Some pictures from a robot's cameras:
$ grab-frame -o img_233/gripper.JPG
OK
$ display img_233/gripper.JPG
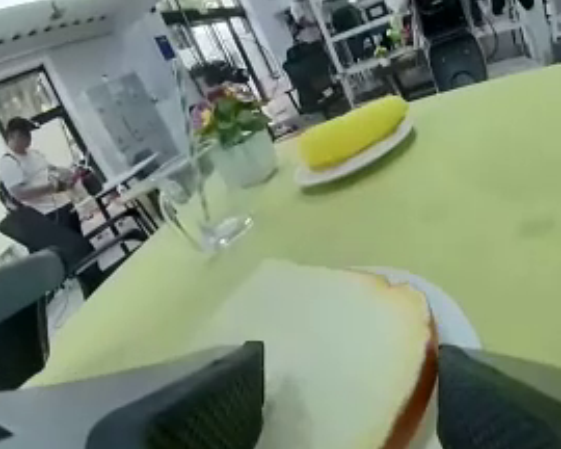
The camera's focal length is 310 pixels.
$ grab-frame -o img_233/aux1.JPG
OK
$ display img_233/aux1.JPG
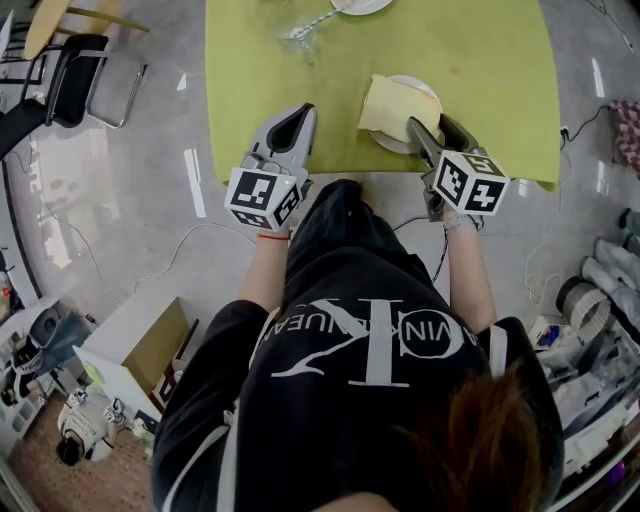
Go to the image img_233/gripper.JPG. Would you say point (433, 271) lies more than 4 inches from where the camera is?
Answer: Yes.
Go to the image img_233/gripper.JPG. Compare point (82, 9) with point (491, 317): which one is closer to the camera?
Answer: point (491, 317)
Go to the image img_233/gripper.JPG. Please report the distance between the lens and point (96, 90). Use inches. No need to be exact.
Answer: 147
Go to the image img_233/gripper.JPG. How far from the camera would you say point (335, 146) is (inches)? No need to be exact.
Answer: 14
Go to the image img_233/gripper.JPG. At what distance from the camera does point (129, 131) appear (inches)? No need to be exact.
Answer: 164
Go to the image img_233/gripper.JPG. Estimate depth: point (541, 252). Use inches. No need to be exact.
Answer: 6
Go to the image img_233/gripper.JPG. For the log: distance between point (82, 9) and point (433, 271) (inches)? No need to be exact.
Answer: 195
